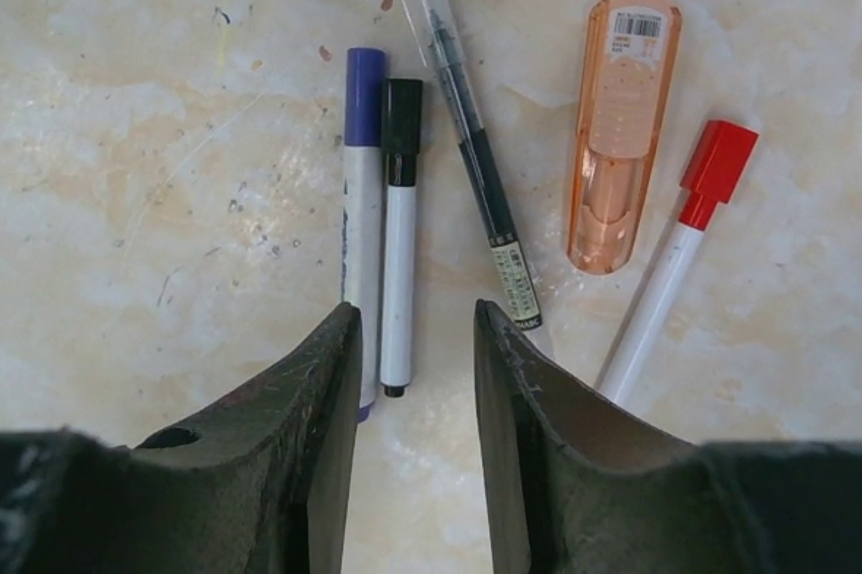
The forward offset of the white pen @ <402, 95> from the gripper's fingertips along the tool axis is 7.6 centimetres.
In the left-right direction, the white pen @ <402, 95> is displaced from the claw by 0.6 centimetres left.
